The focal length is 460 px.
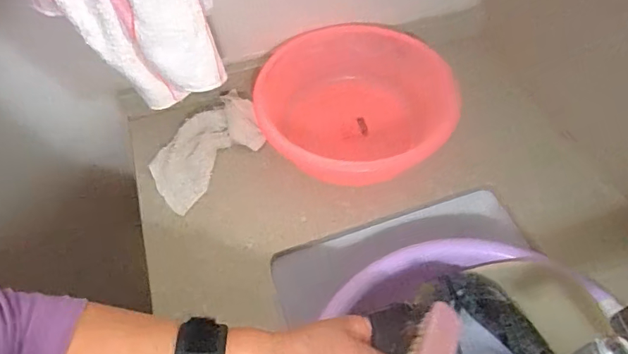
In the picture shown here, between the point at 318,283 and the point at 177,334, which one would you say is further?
the point at 318,283

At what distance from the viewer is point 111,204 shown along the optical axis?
2.492 ft

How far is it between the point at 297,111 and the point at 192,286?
25.9cm

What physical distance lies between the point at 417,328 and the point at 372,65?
0.380 metres

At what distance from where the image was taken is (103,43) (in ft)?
1.410

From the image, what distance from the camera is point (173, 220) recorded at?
55.7 cm

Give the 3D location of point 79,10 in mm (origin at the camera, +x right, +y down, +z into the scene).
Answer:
(-205, -145, 408)

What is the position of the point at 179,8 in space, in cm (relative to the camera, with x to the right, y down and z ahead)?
(-11.9, -15.0, 41.4)

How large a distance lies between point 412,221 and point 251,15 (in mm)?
350

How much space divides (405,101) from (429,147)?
14.4 cm

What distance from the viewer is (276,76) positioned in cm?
60.1

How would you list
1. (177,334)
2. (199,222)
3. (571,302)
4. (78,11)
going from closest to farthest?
(177,334)
(78,11)
(571,302)
(199,222)

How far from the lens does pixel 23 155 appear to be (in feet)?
2.257

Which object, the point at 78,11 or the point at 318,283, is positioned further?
the point at 318,283

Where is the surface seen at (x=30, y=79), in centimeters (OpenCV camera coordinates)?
(-37.1, -12.8, 61.1)

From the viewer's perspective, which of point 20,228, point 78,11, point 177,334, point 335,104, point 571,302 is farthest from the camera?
point 20,228

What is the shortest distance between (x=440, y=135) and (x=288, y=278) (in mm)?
245

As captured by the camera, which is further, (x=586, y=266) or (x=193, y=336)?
(x=586, y=266)

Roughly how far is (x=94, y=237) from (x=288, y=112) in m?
0.415

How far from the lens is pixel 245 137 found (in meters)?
0.619

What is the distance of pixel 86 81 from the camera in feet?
2.043

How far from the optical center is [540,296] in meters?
0.491

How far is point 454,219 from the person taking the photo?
598 mm
